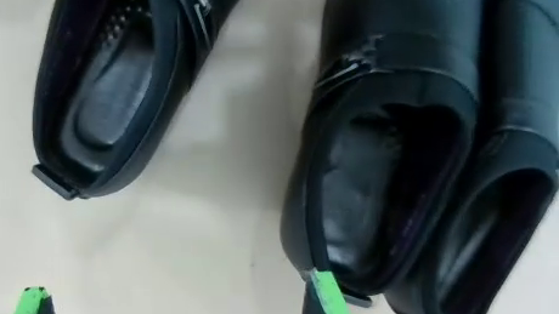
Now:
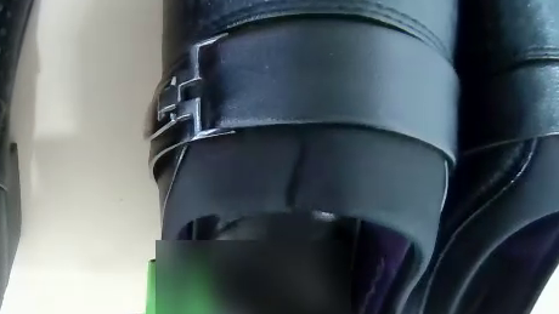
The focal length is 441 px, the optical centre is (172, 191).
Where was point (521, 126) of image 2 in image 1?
[502, 124]
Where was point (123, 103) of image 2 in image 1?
[266, 82]
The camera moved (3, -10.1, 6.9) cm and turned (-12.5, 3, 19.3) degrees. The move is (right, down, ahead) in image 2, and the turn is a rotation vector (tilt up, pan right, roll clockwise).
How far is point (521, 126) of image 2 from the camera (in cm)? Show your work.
Match in image 1: (502, 124)
Lens distortion: too large to triangulate
Depth by eye ~ 9.3 cm
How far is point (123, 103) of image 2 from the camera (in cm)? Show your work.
Match in image 1: (266, 82)
Lens distortion: small
Without the rotation = (266, 82) rotated by (12.5, -3, -19.3) degrees = (188, -49)
Parallax in y = -49 - 103 = -152 px
Pixels from centre = -49 - 191 = -240 px
Depth = (focal length * move down - pixels from centre * move ahead) / parallax = (441 * (-10.1) - (-240) * 6.9) / (-152) = (-4454.1 - (-1656)) / (-152) = -2798.1 / (-152) = 18.4 cm
